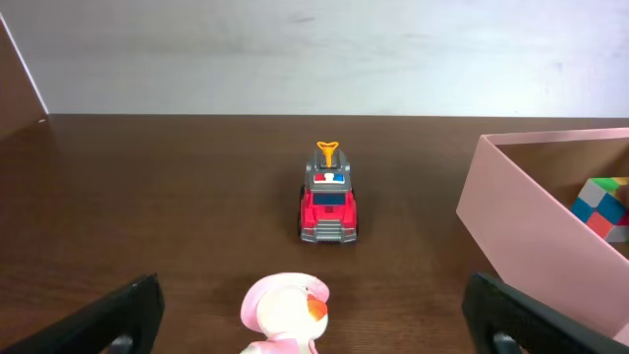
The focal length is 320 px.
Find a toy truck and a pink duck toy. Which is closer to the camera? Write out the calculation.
Toy truck: at (328, 215), depth ≈ 32.5 cm
Pink duck toy: at (285, 309), depth ≈ 22.9 cm
Comparison: 22.9 < 32.5
Closer to the camera: pink duck toy
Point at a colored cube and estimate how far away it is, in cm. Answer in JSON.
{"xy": [600, 209], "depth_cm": 33.8}
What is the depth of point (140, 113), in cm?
64.2
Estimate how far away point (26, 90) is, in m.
0.603
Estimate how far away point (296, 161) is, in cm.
48.2
